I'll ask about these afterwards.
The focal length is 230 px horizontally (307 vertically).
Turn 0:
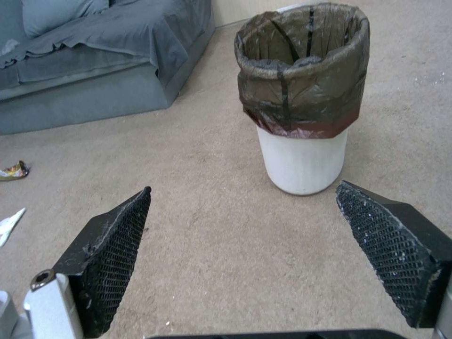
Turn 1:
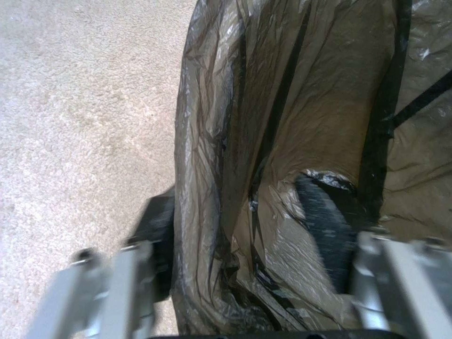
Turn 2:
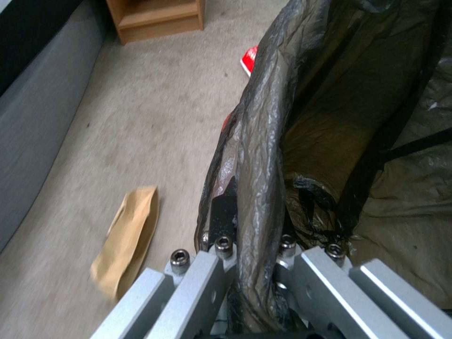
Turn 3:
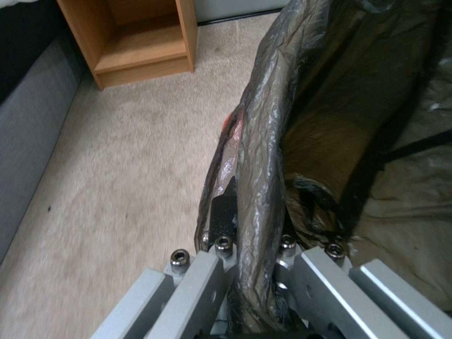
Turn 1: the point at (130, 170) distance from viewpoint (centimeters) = 35
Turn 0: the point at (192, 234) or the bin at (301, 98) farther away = point at (192, 234)
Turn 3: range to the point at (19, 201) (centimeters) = 60
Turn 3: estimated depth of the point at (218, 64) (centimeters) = 85
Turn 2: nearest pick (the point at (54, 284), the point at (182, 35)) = point at (54, 284)
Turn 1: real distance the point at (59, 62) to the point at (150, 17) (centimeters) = 17
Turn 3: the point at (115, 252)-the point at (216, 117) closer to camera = point at (115, 252)
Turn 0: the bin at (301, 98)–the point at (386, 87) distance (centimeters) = 56
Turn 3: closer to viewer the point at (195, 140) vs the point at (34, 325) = point at (34, 325)
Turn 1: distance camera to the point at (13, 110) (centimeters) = 35
